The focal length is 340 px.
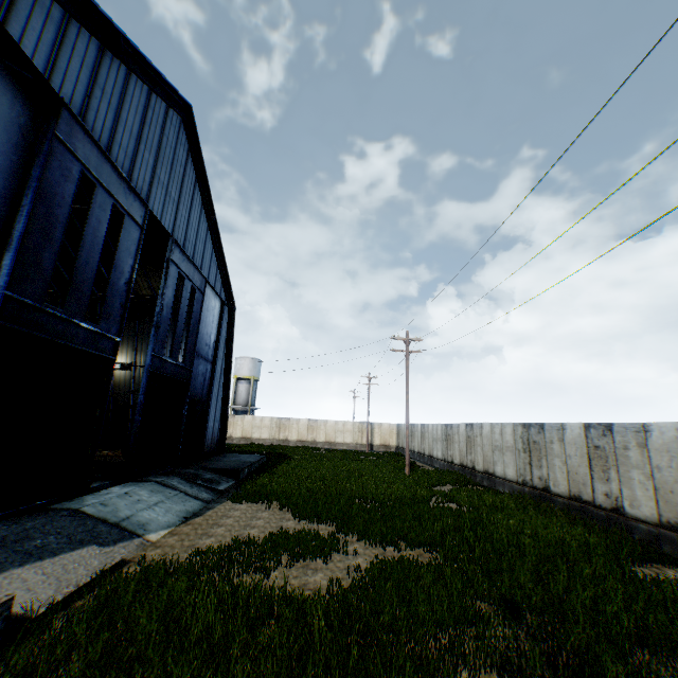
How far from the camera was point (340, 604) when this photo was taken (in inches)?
213

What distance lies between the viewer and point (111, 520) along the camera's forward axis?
9.13 m

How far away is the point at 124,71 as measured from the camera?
11.7m

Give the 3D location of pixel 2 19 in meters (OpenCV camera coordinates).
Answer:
(-7.41, -7.04, 7.47)

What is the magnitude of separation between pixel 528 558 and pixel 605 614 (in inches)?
97.6

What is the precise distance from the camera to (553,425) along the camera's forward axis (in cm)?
1455

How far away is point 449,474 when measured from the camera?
22938mm

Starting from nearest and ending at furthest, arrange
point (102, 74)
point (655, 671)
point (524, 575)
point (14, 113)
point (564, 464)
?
point (655, 671) → point (524, 575) → point (14, 113) → point (102, 74) → point (564, 464)

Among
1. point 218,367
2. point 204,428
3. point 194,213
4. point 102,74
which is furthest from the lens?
point 218,367

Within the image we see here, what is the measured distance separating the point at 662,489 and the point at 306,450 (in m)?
31.5

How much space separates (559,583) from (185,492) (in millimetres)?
12500

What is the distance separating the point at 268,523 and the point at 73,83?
1425 cm

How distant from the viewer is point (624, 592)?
679cm

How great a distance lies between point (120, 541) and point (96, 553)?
3.71ft

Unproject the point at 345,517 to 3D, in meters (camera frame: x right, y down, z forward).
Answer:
(0.22, 5.68, 10.79)

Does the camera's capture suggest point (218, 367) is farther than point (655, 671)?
Yes

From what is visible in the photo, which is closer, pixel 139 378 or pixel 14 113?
pixel 14 113

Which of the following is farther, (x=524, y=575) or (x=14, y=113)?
(x=14, y=113)

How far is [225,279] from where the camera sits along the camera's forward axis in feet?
78.3

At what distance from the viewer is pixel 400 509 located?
12484 mm

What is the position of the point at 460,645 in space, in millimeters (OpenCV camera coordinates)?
(1732, 4379, 4840)

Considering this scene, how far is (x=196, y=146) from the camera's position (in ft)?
57.6

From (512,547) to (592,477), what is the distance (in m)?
5.34
